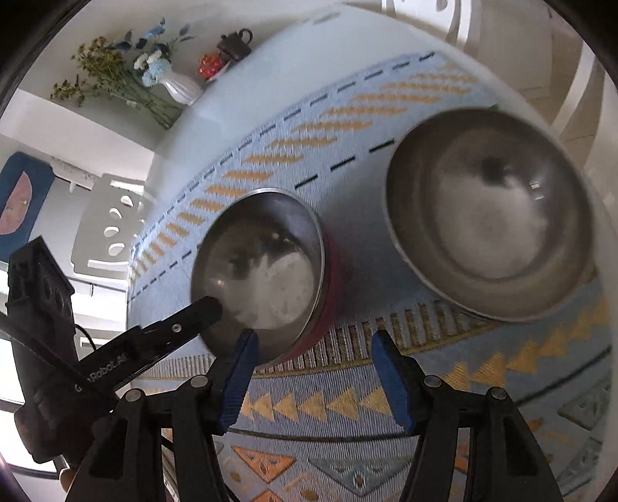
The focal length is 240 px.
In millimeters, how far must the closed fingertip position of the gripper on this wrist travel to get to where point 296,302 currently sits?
51

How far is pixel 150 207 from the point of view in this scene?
453 mm

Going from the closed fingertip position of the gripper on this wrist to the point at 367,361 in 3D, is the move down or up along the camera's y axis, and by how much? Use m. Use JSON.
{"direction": "down", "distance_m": 0.024}

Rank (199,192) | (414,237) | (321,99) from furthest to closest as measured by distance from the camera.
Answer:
(199,192) → (321,99) → (414,237)

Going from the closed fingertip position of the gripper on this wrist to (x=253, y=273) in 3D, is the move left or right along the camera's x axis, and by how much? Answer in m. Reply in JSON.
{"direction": "left", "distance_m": 0.048}

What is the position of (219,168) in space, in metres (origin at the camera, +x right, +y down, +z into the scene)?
(-0.138, -0.157, 0.312)

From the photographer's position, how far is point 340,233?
0.187 metres

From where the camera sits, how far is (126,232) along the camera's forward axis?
0.544 m

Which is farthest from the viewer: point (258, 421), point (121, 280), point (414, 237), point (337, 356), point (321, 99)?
point (121, 280)

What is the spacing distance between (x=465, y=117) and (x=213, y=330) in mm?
214

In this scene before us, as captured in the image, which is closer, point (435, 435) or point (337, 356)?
point (435, 435)

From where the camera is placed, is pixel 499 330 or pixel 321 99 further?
pixel 321 99

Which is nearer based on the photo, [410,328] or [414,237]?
[414,237]

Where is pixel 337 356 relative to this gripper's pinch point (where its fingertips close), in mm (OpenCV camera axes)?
(17, 24, 38)

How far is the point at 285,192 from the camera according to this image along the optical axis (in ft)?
0.462

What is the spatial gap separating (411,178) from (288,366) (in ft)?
0.535

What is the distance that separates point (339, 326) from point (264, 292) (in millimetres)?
64

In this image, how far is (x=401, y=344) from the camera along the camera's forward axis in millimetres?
146

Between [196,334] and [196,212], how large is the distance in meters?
0.238

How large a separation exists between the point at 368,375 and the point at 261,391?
0.100m

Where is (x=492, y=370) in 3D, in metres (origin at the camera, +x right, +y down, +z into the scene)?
(0.115, 0.061, 0.110)

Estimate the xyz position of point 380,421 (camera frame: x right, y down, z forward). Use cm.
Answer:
(4.8, 10.4, 13.9)

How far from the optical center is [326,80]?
0.246 metres

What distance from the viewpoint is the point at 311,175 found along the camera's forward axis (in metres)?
0.216

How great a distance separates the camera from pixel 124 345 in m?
0.082

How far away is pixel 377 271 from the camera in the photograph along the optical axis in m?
0.166

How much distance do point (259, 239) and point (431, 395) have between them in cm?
15.6
